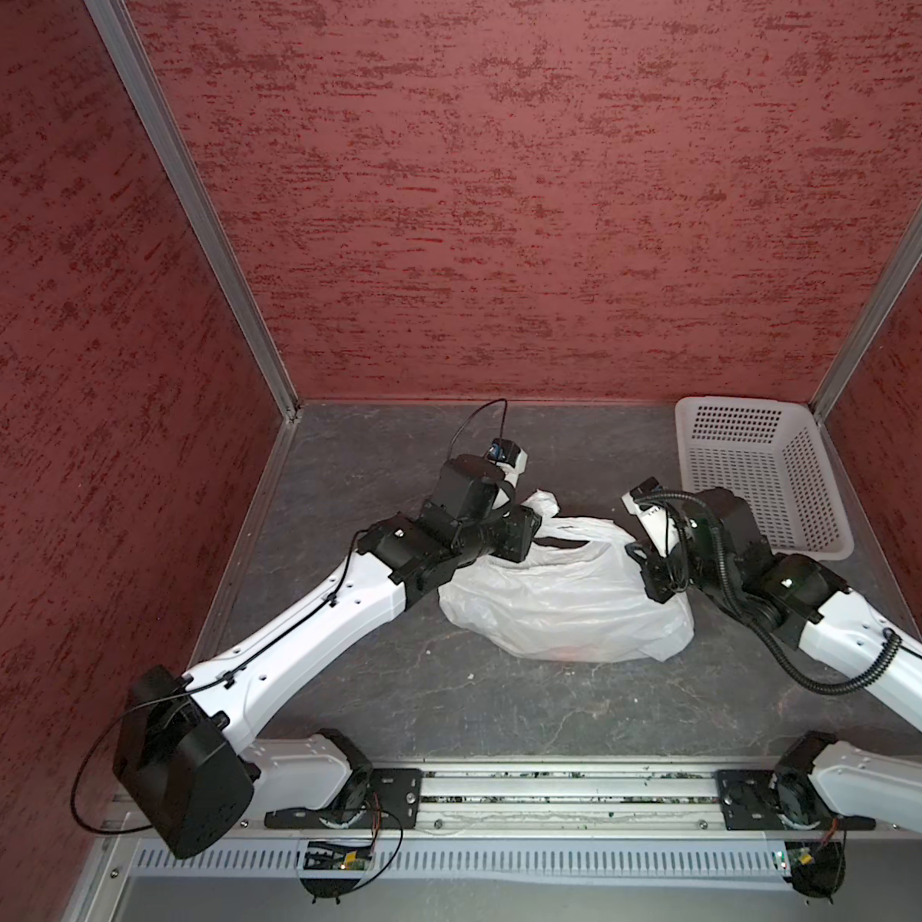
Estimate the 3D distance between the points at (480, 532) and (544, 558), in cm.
22.9
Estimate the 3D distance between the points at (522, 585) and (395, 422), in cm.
55.1
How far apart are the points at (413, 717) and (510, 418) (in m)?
0.63
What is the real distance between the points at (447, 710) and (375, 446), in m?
0.56
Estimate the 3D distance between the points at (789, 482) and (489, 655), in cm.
66.7
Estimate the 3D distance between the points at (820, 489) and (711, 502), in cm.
51.4
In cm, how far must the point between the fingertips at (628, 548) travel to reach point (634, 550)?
2.6
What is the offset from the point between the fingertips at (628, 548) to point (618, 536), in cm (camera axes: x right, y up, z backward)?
-1.6, 1.9, 1.2
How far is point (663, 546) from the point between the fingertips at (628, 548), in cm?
11.2
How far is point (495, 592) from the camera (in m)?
0.81
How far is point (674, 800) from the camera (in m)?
0.77
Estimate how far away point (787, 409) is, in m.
1.11
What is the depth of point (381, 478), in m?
1.11
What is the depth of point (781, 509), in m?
1.06
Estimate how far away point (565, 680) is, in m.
0.86
